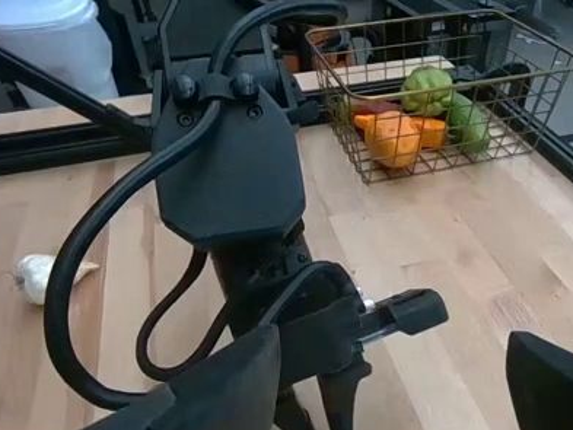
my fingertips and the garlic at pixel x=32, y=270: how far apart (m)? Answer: around 0.423 m
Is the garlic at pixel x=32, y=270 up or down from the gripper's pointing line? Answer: down
